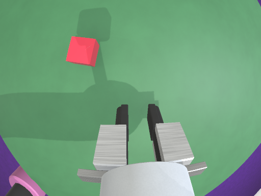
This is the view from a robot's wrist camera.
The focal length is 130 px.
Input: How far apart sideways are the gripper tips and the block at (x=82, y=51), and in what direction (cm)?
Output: Left 5.8 centimeters.
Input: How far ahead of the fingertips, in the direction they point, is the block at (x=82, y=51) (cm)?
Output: About 1.6 centimeters.
